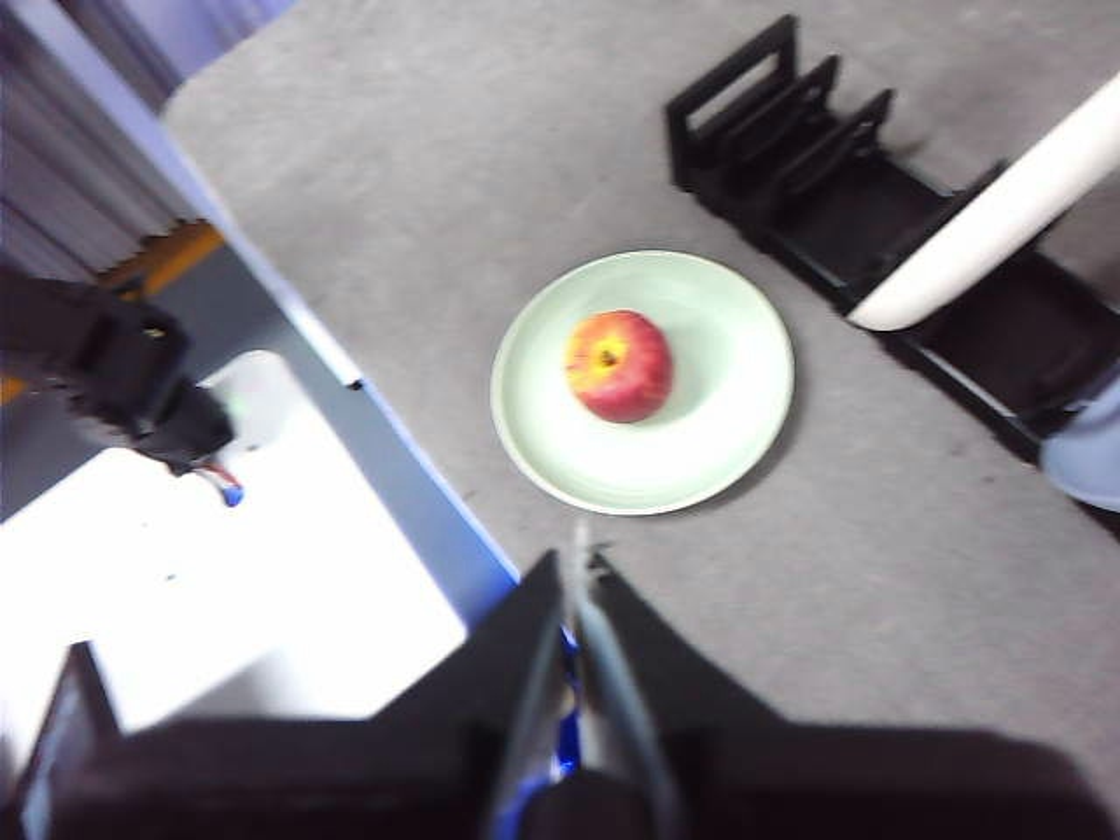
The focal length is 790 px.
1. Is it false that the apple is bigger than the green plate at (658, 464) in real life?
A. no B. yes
B. yes
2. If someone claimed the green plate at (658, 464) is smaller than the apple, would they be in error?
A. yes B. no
A. yes
